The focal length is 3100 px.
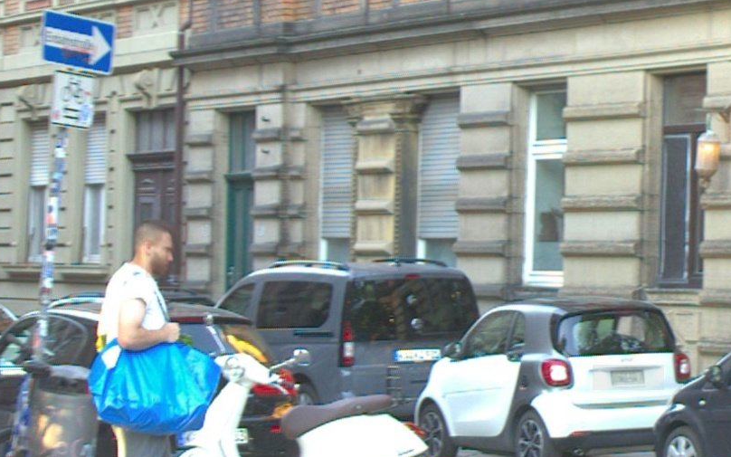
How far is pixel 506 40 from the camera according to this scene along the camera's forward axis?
3522 cm

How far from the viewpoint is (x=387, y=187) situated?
37761 mm

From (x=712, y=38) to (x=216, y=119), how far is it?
38.9 ft

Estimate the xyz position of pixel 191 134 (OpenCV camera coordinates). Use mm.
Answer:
(-2434, -1300, 43405)

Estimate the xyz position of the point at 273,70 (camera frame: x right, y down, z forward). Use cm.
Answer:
(-120, -204, 4031)

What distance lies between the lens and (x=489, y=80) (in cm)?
3561

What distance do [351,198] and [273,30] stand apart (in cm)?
261

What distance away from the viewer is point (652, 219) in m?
32.4

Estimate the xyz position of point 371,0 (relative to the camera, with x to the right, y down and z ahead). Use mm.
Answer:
(75, -2785, 38272)

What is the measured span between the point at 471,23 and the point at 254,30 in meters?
5.92

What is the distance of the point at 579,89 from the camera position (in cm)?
3425

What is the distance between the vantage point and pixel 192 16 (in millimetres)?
43207

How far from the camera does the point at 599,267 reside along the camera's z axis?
33348mm

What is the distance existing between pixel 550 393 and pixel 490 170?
8.81 m

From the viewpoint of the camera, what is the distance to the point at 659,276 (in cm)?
3230

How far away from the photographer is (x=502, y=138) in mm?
35295

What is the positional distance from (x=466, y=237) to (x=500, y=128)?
1.68 metres

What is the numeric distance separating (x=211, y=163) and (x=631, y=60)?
10507 mm
